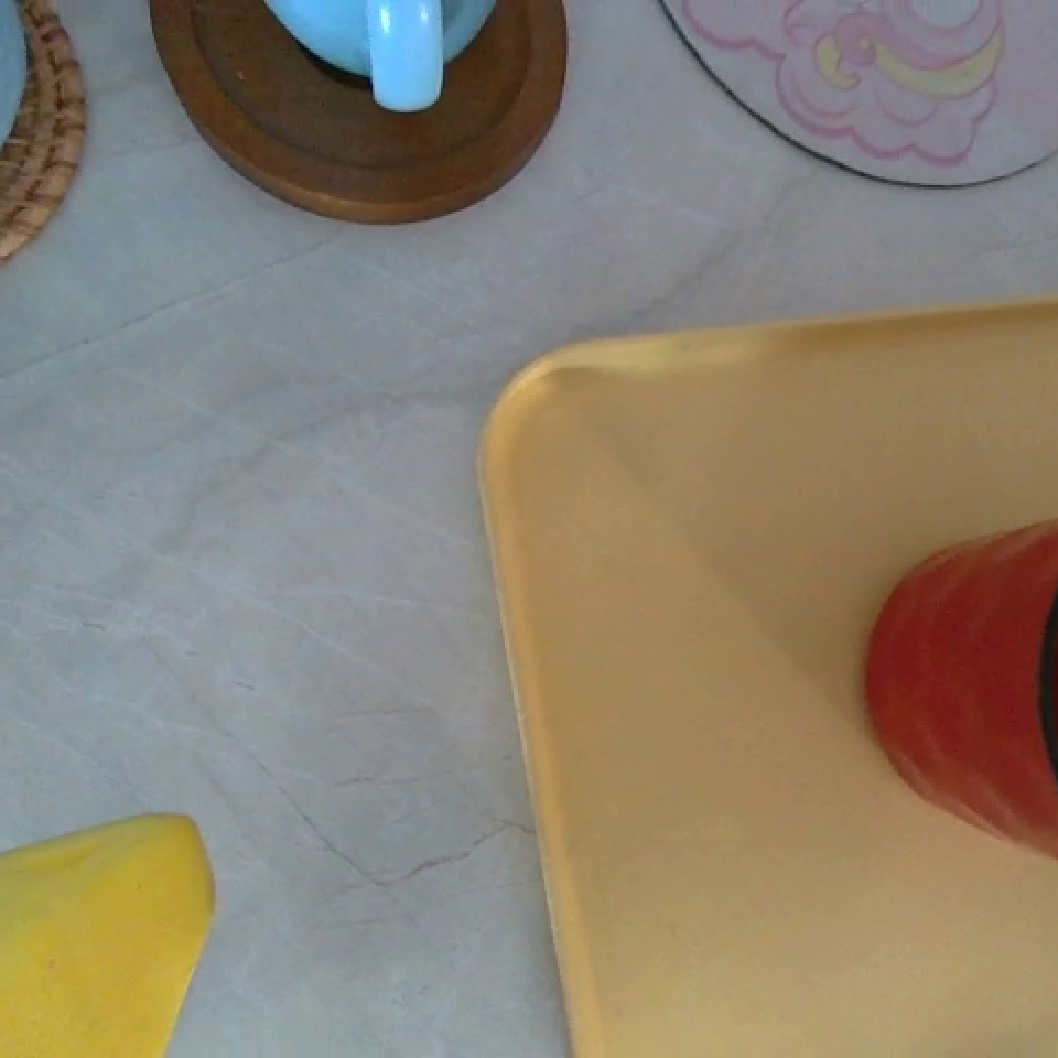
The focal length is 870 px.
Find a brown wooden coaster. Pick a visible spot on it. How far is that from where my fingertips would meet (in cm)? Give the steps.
Where the fingertips would meet: pixel (640, 859), depth ≈ 9.3 cm
Brown wooden coaster: pixel (294, 133), depth ≈ 22.8 cm
Ahead = object depth - fingertip depth = 22.8 - 9.3 = 13.5 cm
Right of the fingertips ≈ -9.1 cm
Down from the fingertips ≈ -14.1 cm
Straight-line distance = √(ahead² + right² + down²) = √(13.5² + (-9.1)² + (-14.1)²) = 21.5 cm
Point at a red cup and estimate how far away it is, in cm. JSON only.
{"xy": [977, 684], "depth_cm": 19.3}
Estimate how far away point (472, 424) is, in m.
0.238
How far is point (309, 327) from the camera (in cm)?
23.1
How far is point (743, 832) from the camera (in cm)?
23.8
